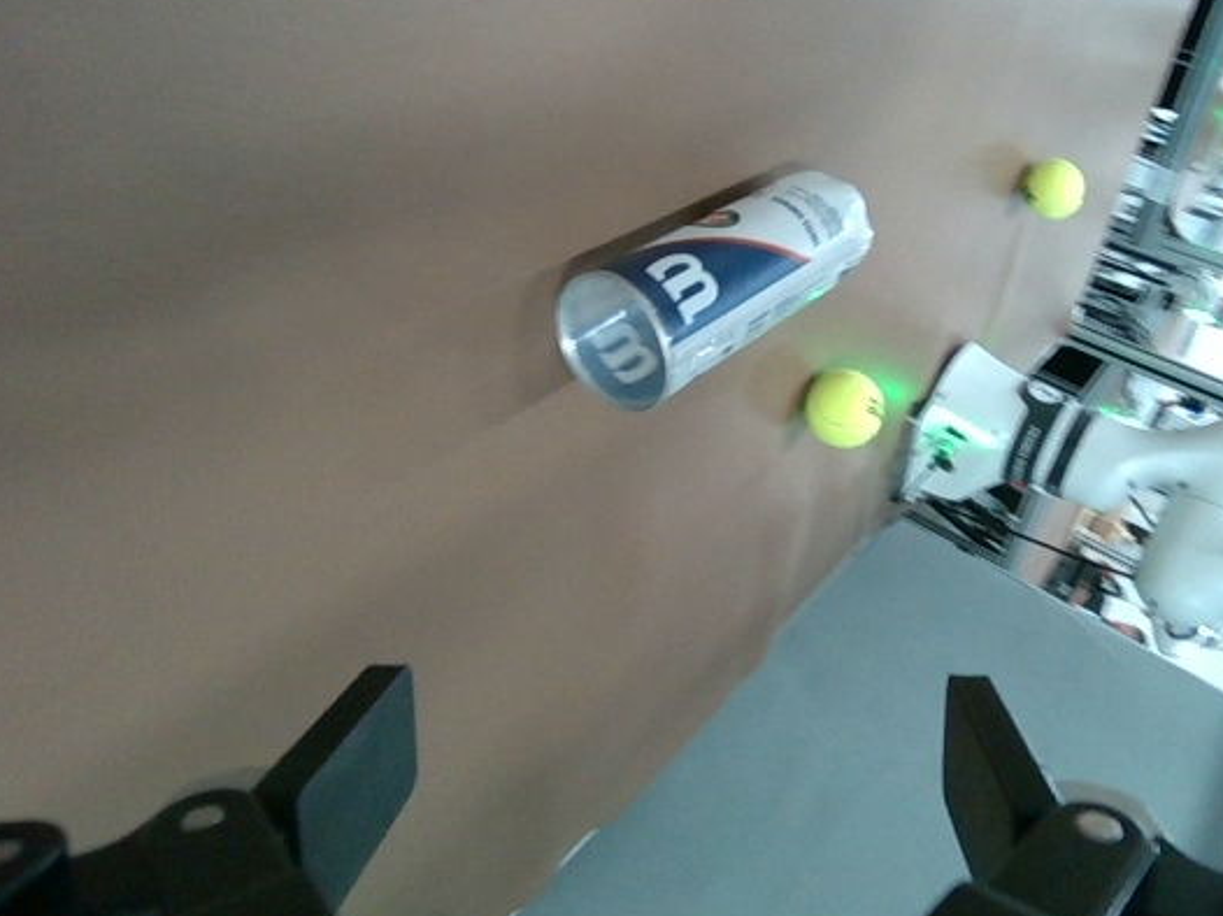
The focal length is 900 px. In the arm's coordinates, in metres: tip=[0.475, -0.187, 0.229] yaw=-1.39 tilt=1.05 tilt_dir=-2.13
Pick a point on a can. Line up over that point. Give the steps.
Can: pixel (710, 291)
Spot straight below the gripper: (86, 287)
Gap right in the image ≈ 0.228 m
Gap up in the image ≈ -0.109 m
Image right, in the arm's axes = (cos(yaw), sin(yaw)) = (cos(-1.39), sin(-1.39)) = (0.180, -0.984)
Image up, in the arm's axes = (-sin(yaw), cos(yaw)) = (0.984, 0.180)
Move = gap right × image right + gap up × image up = 0.228 × (0.180, -0.984) + (-0.109) × (0.984, 0.180) = (-0.066, -0.244) m
Goal = tip + move = (0.475, -0.187) + (-0.066, -0.244) = (0.409, -0.431) m
Length of the move = √((-0.066)² + (-0.244)²) = 0.253 m
Already lined up (within 0.02 m)? 0.253 ≥ 0.02, so no
